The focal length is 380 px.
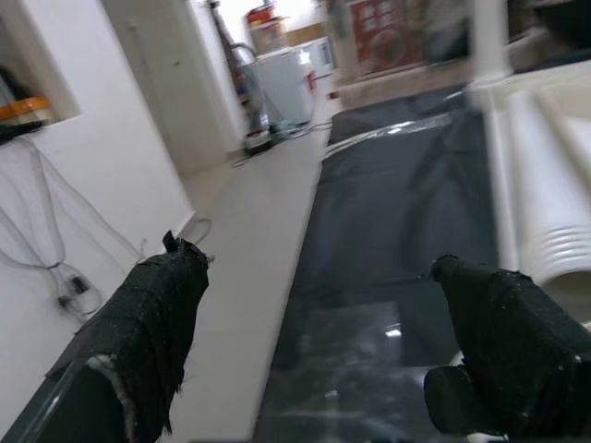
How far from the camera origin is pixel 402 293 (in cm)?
24.1

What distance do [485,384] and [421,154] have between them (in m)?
0.383

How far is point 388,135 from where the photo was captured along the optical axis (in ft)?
1.725

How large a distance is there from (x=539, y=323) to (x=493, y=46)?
52.5cm

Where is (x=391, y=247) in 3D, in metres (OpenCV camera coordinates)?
(0.070, 0.019, 0.288)

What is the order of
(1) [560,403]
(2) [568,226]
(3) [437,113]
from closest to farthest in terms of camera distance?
(1) [560,403] < (2) [568,226] < (3) [437,113]

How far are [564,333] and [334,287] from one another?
0.204 m

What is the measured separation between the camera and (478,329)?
0.270 feet

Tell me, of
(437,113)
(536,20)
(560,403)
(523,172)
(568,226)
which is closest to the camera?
(560,403)

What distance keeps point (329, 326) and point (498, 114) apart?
1.215 ft

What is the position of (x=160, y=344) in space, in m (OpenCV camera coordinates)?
(-0.027, 0.023, 0.072)

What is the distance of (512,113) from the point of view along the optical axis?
1.410 ft

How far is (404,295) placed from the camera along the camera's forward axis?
23.8cm

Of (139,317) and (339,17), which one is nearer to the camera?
(139,317)

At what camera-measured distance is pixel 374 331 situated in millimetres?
219

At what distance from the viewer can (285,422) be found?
181mm

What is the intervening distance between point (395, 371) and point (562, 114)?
0.344m

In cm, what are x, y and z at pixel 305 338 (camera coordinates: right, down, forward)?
(0.3, 7.0, 22.9)

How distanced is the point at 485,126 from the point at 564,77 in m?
0.103

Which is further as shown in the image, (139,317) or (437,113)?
(437,113)

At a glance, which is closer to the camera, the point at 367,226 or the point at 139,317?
the point at 139,317

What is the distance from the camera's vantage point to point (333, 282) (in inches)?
10.56

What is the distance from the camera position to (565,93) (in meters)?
0.422
